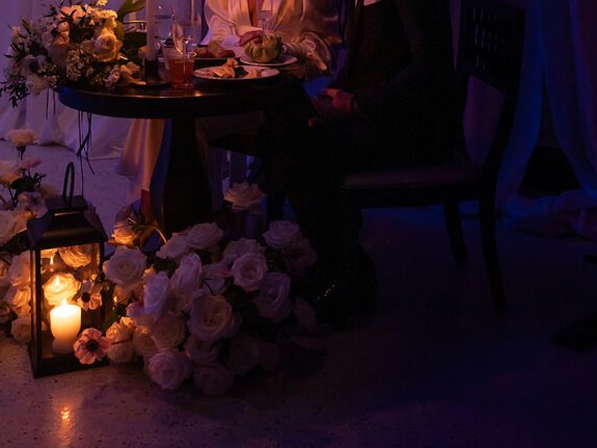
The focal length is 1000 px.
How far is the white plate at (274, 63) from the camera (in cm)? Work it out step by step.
Opposite edges: (241, 63), (296, 60)
Actual size ≈ 16.4 cm
Size in pixels = √((296 - 241)² + (63 - 60)²) = 55 px
Distance from the camera = focal length · actual size / size in pixels = 1000 · 16.4 / 55 = 298.2 cm
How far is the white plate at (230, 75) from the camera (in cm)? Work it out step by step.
Opposite edges: (194, 73), (280, 73)
Actual size ≈ 24.4 cm
Size in pixels = 280 - 194 = 86 px
Distance from the camera = focal length · actual size / size in pixels = 1000 · 24.4 / 86 = 283.7 cm
